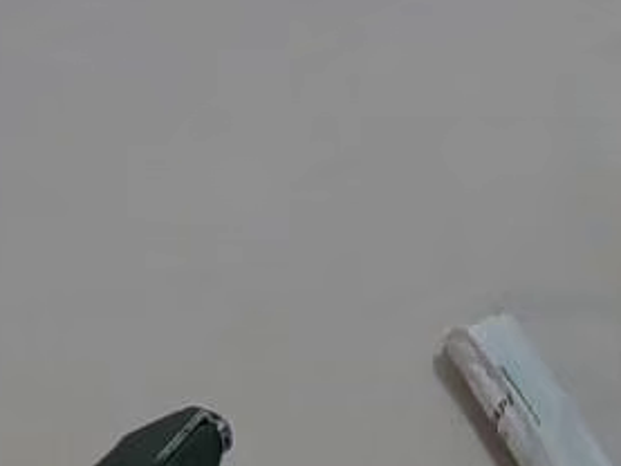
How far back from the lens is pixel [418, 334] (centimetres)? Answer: approx. 29.5 cm
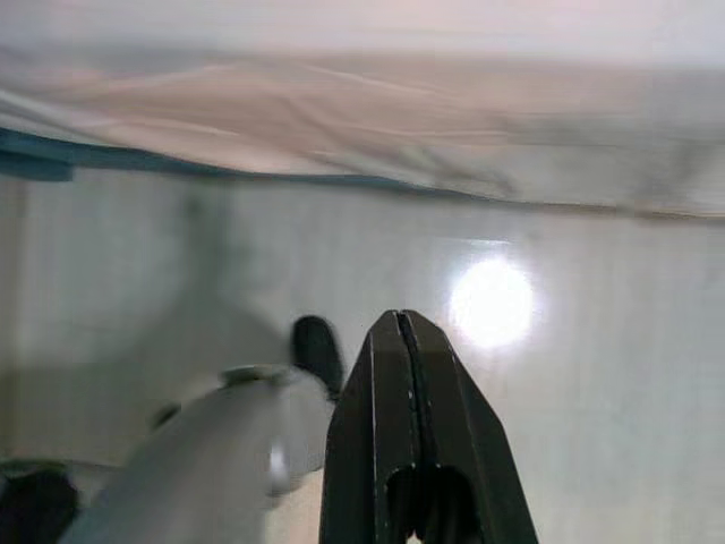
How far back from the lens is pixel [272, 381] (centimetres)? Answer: approx. 33.5 cm
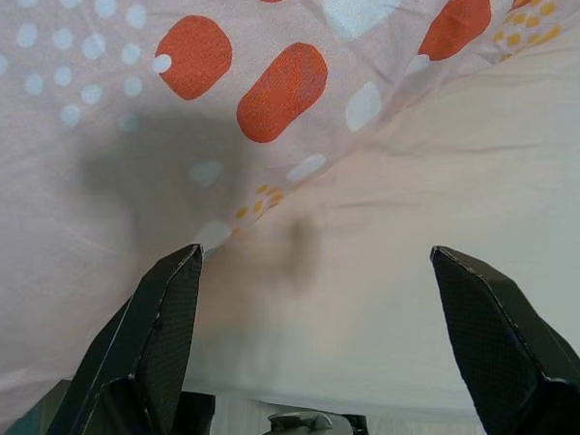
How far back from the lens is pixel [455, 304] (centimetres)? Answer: approx. 9.9 cm
